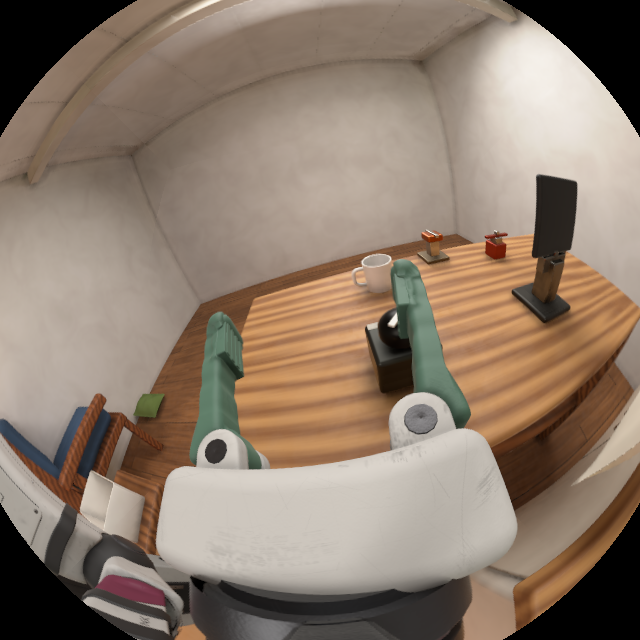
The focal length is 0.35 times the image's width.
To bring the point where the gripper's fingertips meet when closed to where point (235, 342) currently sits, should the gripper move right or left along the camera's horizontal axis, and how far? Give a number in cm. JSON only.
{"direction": "left", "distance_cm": 4.5}

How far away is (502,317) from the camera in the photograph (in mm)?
392

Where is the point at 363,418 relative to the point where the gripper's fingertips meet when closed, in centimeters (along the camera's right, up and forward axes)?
(7.7, -17.1, 20.0)

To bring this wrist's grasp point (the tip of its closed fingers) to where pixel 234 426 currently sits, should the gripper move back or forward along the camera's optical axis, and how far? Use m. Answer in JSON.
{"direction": "back", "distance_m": 0.054}

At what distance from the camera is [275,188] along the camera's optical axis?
8.152ft

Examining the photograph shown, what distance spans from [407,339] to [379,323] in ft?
0.18

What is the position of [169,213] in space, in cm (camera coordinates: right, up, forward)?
(-220.7, 156.2, 247.3)

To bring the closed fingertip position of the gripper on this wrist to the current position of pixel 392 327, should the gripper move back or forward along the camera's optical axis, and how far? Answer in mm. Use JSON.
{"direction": "forward", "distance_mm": 174}

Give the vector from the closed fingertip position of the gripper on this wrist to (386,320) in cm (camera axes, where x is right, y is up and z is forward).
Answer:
(10.6, -1.0, 18.7)

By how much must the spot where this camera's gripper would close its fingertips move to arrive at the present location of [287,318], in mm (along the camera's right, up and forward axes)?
(-87, -5, 496)

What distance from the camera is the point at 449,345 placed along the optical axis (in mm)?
392

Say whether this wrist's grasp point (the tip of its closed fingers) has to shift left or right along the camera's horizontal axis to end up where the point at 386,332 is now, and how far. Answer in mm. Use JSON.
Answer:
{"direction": "right", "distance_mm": 104}

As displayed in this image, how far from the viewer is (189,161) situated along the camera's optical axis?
2085 mm

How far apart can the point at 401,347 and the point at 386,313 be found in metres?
0.06

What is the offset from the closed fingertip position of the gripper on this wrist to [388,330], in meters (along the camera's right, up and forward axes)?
(0.106, -0.025, 0.178)

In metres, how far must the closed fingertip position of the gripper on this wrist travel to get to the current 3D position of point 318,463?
0.28

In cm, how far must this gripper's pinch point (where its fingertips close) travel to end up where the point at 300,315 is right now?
49.2

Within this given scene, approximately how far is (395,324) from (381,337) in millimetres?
37

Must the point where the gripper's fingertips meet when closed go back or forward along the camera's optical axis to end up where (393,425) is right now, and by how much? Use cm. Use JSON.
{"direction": "back", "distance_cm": 8.3}

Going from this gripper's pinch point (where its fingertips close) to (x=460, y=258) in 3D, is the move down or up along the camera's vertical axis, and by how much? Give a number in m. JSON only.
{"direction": "up", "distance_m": 0.201}
